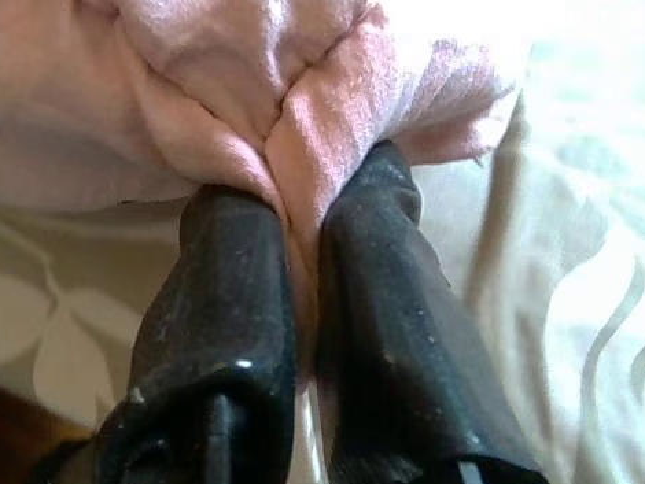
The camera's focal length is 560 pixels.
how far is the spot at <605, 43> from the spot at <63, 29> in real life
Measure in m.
around 0.208 meters
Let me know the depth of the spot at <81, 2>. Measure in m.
around 0.079 meters
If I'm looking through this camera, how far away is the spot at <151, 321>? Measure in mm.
around 62 millimeters
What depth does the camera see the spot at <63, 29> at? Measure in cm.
around 7.9 centimeters
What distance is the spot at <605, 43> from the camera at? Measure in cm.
around 21.8 centimeters
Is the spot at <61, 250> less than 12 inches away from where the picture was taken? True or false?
true
